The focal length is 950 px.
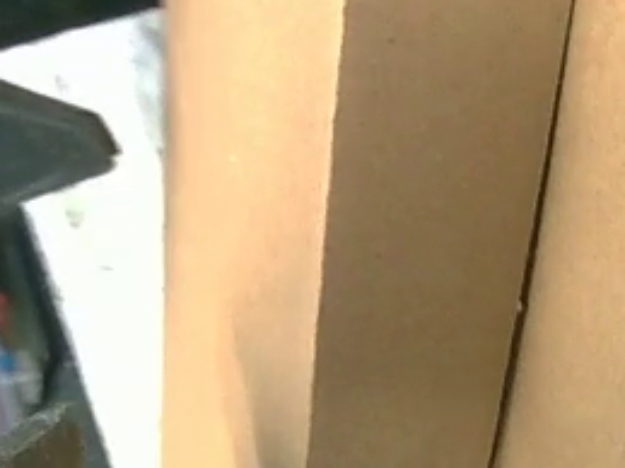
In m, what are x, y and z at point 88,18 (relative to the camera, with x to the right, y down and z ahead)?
(-0.066, -0.063, 0.289)

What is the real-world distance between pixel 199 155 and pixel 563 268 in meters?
0.092

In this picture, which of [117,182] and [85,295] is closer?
[117,182]

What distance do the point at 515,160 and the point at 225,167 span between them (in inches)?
2.54

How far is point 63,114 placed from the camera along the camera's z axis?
21.2cm

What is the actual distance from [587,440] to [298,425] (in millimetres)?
39

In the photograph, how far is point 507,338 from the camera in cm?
12.4

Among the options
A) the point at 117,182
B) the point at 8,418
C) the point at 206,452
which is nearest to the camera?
the point at 206,452

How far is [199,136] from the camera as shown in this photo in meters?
0.186

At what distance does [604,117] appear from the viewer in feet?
0.345

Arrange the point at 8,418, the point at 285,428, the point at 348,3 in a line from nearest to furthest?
the point at 348,3
the point at 285,428
the point at 8,418

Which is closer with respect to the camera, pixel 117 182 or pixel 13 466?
pixel 13 466

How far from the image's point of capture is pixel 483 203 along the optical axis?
4.58 inches

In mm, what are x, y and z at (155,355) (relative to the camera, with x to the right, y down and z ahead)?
(-58, 46, 357)

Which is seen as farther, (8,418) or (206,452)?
(8,418)

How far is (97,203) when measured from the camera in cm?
39.5

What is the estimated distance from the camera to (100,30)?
1.214ft

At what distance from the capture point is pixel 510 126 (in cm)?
11.3

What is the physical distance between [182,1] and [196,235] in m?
0.048

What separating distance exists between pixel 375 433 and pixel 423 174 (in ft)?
0.119

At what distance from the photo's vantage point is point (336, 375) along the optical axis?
0.122 metres

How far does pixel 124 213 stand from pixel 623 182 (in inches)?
11.27

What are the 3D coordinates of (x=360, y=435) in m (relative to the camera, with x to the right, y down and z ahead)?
(0.007, 0.027, 0.126)
